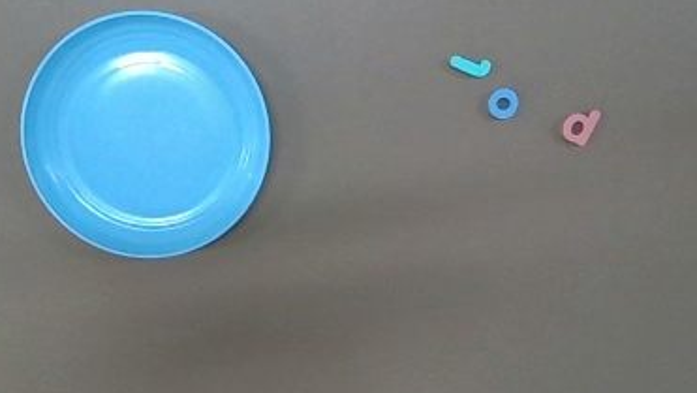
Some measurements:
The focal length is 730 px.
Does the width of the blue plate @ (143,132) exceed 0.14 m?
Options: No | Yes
Yes

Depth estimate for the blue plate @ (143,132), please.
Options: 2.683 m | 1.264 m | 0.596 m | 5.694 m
0.596 m

